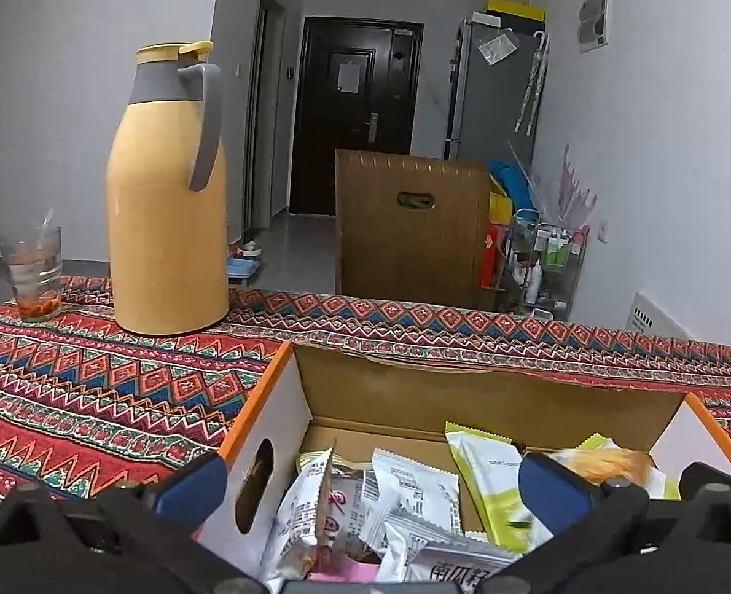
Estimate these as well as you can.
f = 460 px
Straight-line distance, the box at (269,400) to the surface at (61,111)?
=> Looks like 310.8 cm.
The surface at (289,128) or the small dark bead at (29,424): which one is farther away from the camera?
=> This photo doesn't show any small dark bead.
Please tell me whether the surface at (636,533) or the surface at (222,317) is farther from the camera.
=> That's the surface at (222,317).
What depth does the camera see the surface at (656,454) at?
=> Roughly 31.2 cm.
